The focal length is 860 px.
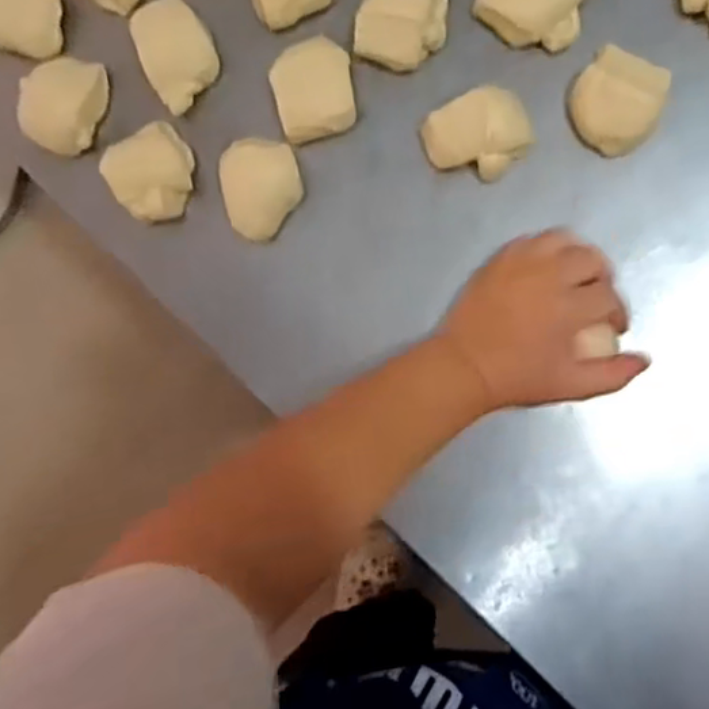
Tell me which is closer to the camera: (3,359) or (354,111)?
(354,111)

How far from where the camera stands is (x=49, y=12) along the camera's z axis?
627 millimetres

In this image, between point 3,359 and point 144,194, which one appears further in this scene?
point 3,359

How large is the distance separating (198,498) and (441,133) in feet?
0.995

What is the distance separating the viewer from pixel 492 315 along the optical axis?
53.2cm

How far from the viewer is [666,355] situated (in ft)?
1.885

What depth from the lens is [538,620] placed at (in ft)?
1.909

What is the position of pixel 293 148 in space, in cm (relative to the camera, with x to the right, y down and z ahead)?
(-4.0, -14.3, 58.9)

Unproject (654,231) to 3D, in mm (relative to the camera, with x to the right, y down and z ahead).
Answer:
(205, -84, 565)

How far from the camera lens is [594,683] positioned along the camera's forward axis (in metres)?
0.581

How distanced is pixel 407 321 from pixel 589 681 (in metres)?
0.272

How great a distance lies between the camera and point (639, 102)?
54.8 cm

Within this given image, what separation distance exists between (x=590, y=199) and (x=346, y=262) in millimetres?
173

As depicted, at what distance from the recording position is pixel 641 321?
57.2 centimetres

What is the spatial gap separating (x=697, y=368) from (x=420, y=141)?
0.806 feet

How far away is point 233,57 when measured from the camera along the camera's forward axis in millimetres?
630

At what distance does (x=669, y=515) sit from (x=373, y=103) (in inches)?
13.77

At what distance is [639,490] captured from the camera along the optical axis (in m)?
0.577

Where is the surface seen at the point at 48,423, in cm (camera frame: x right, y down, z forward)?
(-59.4, 13.1, 175.5)

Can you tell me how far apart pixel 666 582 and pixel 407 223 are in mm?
304
